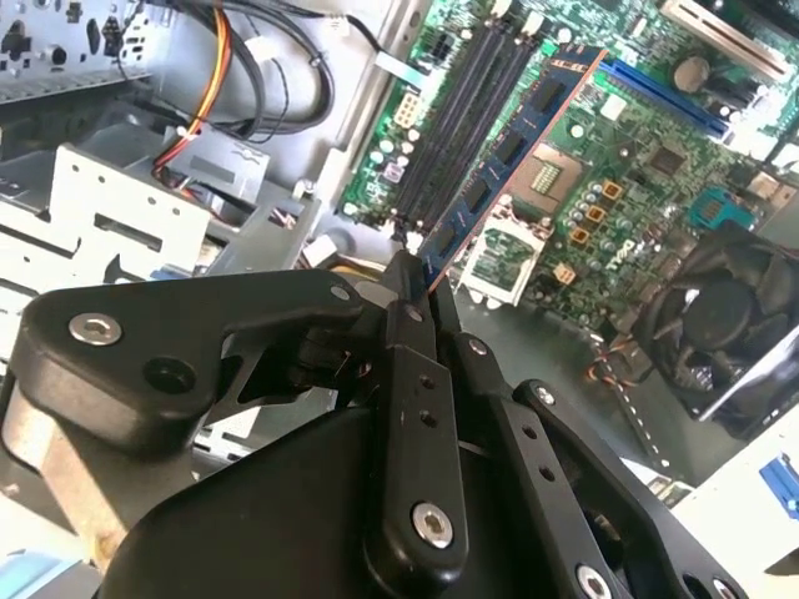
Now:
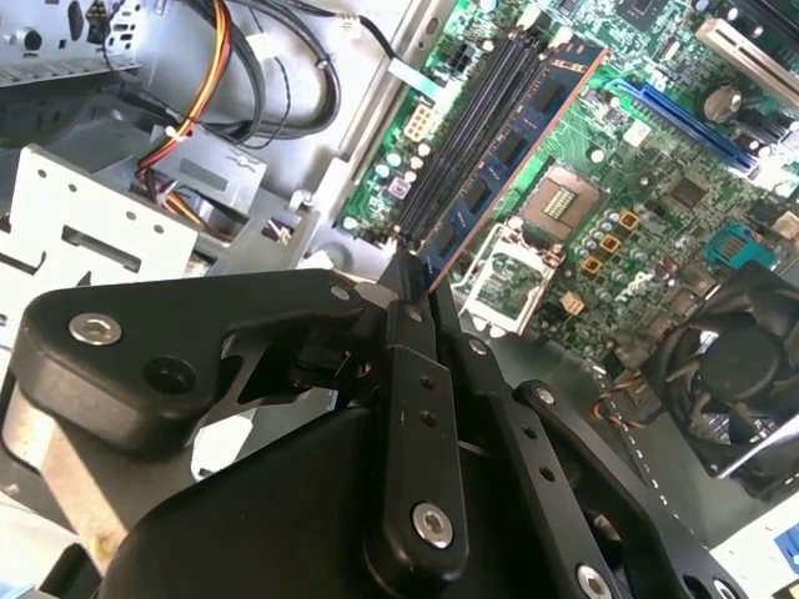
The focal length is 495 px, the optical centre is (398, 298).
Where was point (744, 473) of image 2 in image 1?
[725, 416]
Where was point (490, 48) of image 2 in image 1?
[468, 36]
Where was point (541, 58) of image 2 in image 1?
[517, 42]
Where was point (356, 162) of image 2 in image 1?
[352, 152]
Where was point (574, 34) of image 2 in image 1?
[546, 17]
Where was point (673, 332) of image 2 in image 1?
[660, 294]
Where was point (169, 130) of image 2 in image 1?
[180, 130]
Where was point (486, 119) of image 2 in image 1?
[469, 103]
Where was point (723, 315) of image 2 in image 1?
[703, 273]
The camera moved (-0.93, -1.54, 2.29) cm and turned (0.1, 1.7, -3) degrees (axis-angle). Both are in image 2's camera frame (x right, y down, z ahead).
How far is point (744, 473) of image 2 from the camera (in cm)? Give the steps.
Match in image 1: (725, 416)
Lens distortion: small
Corrected for the turn = (725, 416) rotated by (-0.1, -1.7, 3) degrees = (698, 431)
Parallax in x = 698 − 744 = -46 px
Pixels from centre = 698 − 398 = 300 px
Depth = (focal length × move right − pixels from centre × move ahead) ÷ parallax = (495 × (-0.93) − 300 × 2.29) ÷ (-46) = (-460.35 − 687) ÷ (-46) = -1147.35 ÷ (-46) = 24.9 cm
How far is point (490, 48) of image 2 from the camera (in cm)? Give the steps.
Match in image 1: (468, 36)
Lens distortion: small
Corrected for the turn = (468, 36) rotated by (-0.1, -1.7, 3) degrees = (467, 42)
Parallax in x = 467 − 490 = -23 px
Pixels from centre = 467 − 398 = 69 px
Depth = (focal length × move right − pixels from centre × move ahead) ÷ parallax = (495 × (-0.93) − 69 × 2.29) ÷ (-23) = (-460.35 − 158.01) ÷ (-23) = -618.36 ÷ (-23) = 26.9 cm
